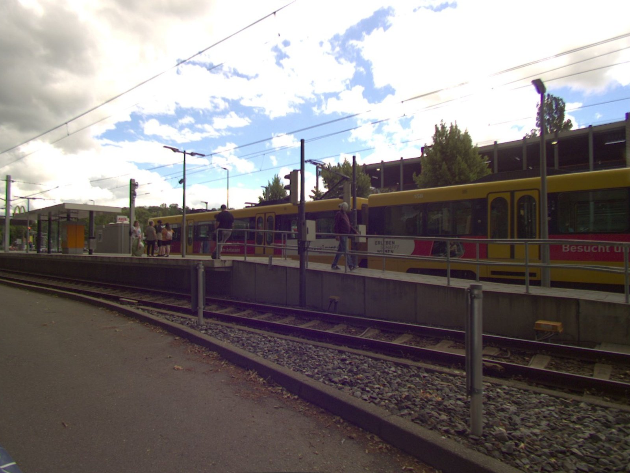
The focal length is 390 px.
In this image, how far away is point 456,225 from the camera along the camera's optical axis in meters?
15.8

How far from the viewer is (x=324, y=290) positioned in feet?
31.5

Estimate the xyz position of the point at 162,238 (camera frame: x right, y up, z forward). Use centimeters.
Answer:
(-620, -8, 1559)

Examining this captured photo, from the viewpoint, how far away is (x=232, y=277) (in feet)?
38.5

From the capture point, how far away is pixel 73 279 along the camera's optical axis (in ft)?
61.1

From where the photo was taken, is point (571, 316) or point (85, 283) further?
point (85, 283)

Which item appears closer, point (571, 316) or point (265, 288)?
point (571, 316)

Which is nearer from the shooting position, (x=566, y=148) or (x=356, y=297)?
(x=356, y=297)

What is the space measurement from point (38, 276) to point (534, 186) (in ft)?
69.4

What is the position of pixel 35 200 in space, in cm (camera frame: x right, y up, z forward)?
(-2197, 274, 2937)

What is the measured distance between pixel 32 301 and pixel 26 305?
683 millimetres

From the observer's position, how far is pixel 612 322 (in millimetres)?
6299

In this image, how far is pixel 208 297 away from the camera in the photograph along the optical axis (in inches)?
470

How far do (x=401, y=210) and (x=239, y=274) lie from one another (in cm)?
825

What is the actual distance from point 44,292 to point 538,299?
1251 centimetres

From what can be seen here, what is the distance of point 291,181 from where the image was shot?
32.5 feet

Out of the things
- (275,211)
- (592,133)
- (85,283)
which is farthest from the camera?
(592,133)

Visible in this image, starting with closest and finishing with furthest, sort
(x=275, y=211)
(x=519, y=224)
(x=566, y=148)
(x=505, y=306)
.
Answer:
(x=505, y=306)
(x=519, y=224)
(x=275, y=211)
(x=566, y=148)

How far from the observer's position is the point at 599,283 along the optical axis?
11008 mm

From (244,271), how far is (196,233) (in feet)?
43.5

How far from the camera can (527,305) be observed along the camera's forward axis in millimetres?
6955

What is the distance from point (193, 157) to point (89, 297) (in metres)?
6.75

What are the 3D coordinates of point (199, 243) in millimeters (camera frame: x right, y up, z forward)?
(-7032, -371, 23295)
